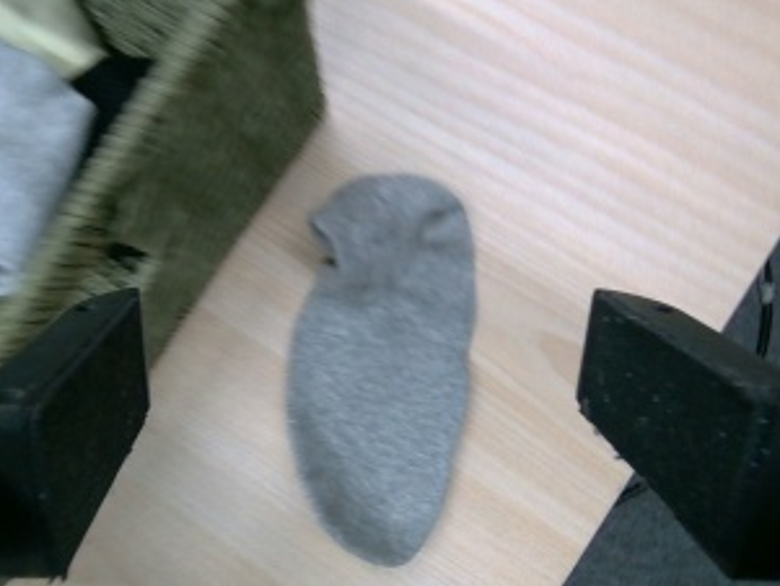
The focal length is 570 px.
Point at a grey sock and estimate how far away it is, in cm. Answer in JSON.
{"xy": [384, 359], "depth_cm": 23.7}
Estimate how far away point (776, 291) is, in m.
0.829
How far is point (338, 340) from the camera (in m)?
0.240
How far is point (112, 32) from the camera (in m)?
0.251
